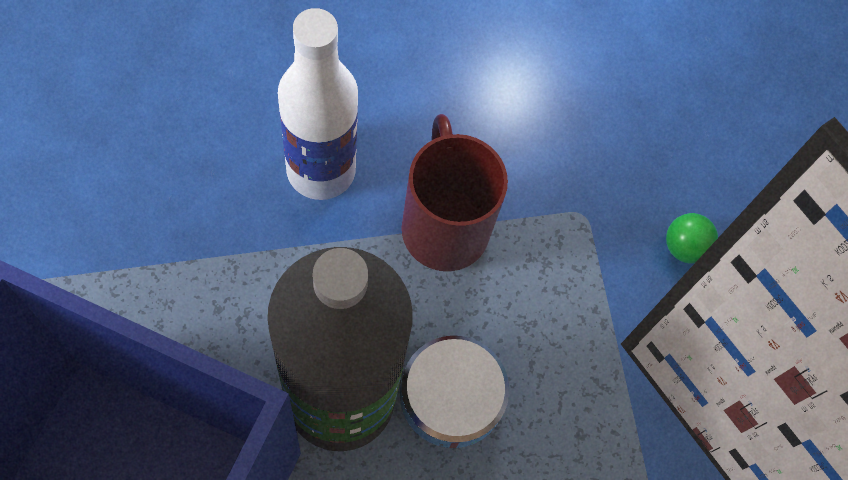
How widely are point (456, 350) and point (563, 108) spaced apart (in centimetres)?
25.9

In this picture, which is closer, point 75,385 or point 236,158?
point 75,385

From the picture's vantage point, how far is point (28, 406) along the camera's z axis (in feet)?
2.66

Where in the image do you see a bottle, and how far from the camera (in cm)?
(340, 344), 63.1 cm

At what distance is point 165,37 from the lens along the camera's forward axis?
990mm

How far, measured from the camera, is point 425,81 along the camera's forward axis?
39.09 inches

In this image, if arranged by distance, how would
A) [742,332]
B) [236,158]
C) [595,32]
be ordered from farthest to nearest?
1. [595,32]
2. [236,158]
3. [742,332]

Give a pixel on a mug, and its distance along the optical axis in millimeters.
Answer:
(452,194), 952 millimeters

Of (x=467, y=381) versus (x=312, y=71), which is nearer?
(x=312, y=71)

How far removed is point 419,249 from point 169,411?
237 mm

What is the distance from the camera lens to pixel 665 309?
717 millimetres

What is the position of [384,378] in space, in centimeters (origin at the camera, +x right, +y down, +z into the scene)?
(-2.4, 8.5, 68.1)

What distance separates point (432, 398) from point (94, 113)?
38.8 cm

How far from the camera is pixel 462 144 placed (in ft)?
2.84

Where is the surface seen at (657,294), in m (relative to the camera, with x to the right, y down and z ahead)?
(0.198, 0.046, 0.938)

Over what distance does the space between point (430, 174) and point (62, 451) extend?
0.36 metres

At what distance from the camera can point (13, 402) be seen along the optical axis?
0.78 metres

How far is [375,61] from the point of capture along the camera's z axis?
99.6 cm

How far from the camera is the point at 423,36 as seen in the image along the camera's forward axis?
100.9 centimetres
